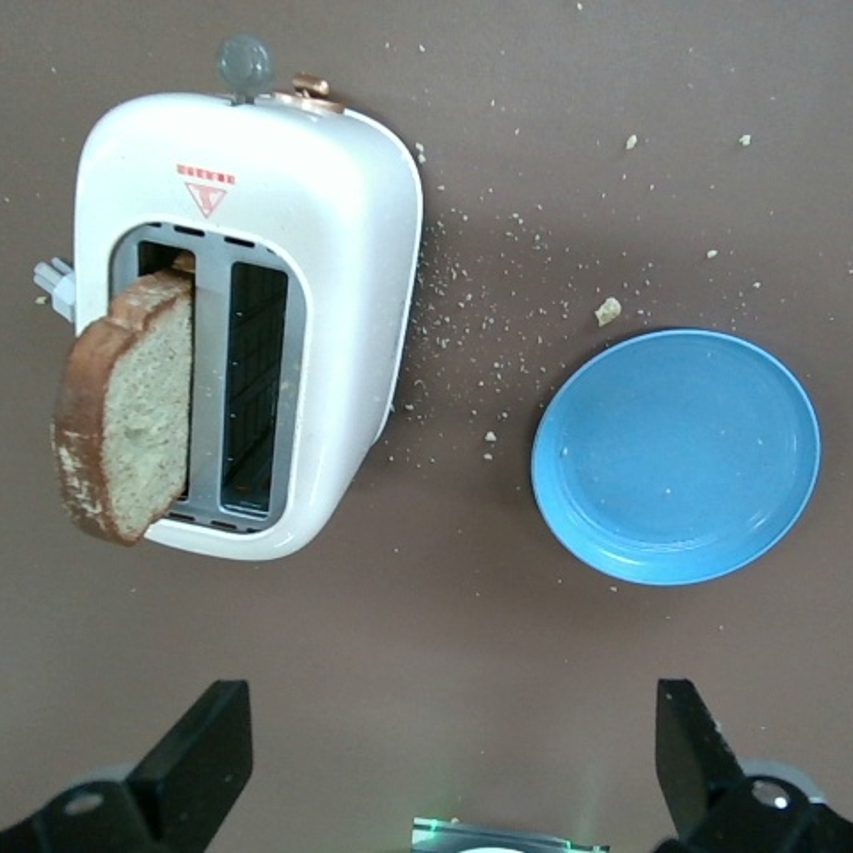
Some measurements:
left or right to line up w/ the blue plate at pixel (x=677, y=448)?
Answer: I'm going with right.
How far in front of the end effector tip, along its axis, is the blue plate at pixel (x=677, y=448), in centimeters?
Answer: 33.2 cm.
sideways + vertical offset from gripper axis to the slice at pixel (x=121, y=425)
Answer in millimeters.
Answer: The alignment correction needed for the slice at pixel (x=121, y=425) in the gripper's own frame is 140 mm to the left and 56 mm up.
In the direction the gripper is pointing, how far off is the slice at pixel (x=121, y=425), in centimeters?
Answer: Still 11.3 cm.
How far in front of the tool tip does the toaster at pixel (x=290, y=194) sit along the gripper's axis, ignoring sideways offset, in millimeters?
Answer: About 133 mm along the axis.
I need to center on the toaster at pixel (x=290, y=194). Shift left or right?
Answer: Left!
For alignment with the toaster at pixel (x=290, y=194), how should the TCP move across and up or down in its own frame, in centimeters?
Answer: Move the gripper 7.6 cm to the left and 15.0 cm up.
